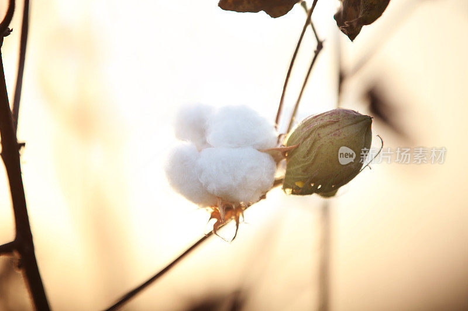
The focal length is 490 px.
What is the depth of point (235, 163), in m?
0.250
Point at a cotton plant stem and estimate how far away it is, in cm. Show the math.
Position in the image: (172, 264)
Endpoints: (107, 310), (282, 178)
Apparent size = √((282 - 107)² + (310 - 178)²) = 219 px
True size ≈ 11.0 cm
Depth = focal length · true size / apparent size = 490 · 11.0 / 219 = 24.6 cm
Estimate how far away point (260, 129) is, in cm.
25.8
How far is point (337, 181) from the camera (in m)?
0.263
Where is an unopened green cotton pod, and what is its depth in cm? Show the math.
Position in the image: (326, 151)
Endpoints: (287, 192), (362, 114)
Apparent size = √((362 - 287)² + (192 - 114)²) = 108 px
True size ≈ 5.7 cm
Depth = focal length · true size / apparent size = 490 · 5.7 / 108 = 25.9 cm
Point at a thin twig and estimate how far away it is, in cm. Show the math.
Position in the image: (305, 84)
Endpoints: (286, 133), (320, 41)
Apparent size = √((320 - 286)² + (133 - 41)²) = 98 px
True size ≈ 5.6 cm
Depth = focal length · true size / apparent size = 490 · 5.6 / 98 = 28.0 cm
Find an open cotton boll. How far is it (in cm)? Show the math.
Position in the image: (236, 173)
Endpoints: (198, 168), (274, 178)
Apparent size = √((274 - 198)² + (178 - 168)²) = 77 px
True size ≈ 3.9 cm
Depth = focal length · true size / apparent size = 490 · 3.9 / 77 = 24.8 cm
